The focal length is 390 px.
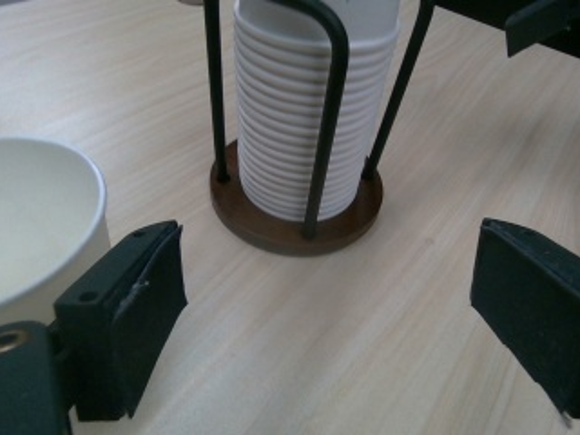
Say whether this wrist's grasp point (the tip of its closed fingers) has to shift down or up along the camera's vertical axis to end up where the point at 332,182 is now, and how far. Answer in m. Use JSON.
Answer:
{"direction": "up", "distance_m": 0.026}

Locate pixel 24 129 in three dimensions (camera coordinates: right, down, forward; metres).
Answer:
(-0.178, -0.059, 0.262)

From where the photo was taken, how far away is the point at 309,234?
21.2cm

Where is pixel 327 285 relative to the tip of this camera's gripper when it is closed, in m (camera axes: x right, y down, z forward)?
(0.010, 0.029, 0.096)

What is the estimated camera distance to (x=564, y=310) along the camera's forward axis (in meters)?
0.067

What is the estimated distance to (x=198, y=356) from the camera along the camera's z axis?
17.6 centimetres

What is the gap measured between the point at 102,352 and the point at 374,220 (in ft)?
0.611

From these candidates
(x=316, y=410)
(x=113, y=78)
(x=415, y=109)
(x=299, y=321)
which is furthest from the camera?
(x=415, y=109)

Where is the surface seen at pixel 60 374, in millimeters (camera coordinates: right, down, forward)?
(-37, 25, 63)

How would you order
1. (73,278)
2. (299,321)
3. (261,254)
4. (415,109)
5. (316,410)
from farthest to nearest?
(415,109) > (261,254) > (299,321) > (316,410) > (73,278)

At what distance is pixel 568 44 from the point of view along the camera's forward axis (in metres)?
0.467

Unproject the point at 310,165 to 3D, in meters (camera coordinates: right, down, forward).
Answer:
(0.010, -0.025, 0.191)

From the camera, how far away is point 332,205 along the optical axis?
21.8cm

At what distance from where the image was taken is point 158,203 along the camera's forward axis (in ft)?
0.765

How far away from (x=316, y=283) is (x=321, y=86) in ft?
0.333

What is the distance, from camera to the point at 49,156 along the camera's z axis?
143 mm

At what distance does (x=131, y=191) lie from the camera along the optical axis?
237 mm

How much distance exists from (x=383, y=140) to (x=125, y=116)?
184mm

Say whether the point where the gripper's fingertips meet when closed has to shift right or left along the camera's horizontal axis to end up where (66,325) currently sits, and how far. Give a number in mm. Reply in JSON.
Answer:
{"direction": "left", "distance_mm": 46}

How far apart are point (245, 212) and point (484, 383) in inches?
5.77

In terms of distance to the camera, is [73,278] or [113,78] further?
[113,78]

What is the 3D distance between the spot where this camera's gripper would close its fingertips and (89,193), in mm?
89

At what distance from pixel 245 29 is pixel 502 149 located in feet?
0.808

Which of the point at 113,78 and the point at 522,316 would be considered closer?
the point at 522,316

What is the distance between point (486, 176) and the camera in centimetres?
28.8

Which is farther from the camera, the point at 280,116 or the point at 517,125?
the point at 517,125

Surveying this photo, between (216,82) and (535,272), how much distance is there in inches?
6.30
